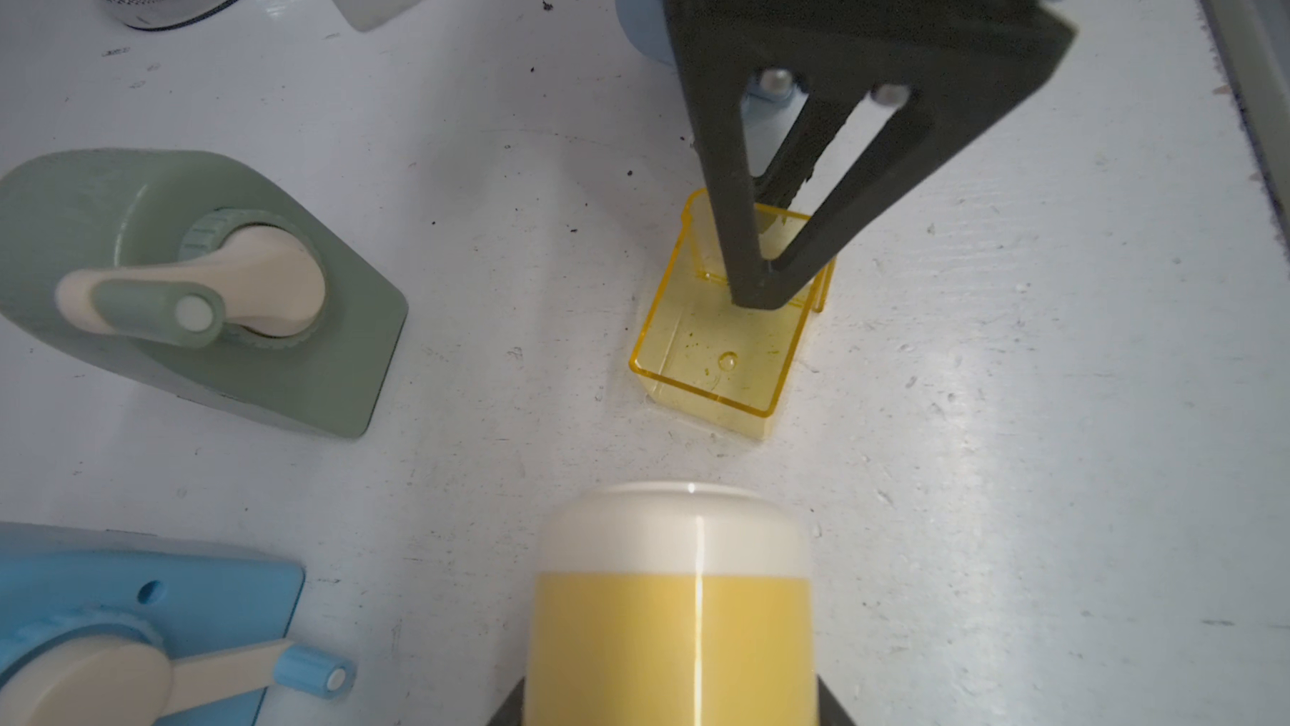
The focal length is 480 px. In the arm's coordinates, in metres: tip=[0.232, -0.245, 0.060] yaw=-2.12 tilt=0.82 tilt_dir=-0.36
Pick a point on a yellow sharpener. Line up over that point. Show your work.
Yellow sharpener: at (674, 591)
Going straight down, the gripper lands at: (644, 683)
Error right in the image ≈ 0.012 m
Error up in the image ≈ 0.017 m
Image right, in the arm's axes = (cos(yaw), sin(yaw)) = (cos(-2.12), sin(-2.12)) = (-0.522, -0.853)
Image up, in the arm's axes = (-sin(yaw), cos(yaw)) = (0.853, -0.522)
Move = error right · image right + error up · image up = 0.012 · (-0.522, -0.853) + 0.017 · (0.853, -0.522) = (0.008, -0.019) m
Target = tip + move = (0.232, -0.245) + (0.008, -0.019) = (0.240, -0.264) m
Distance to move = √(0.008² + (-0.019)²) = 0.021 m
Lined up before moving (within 0.02 m)? 0.021 ≥ 0.02, so no
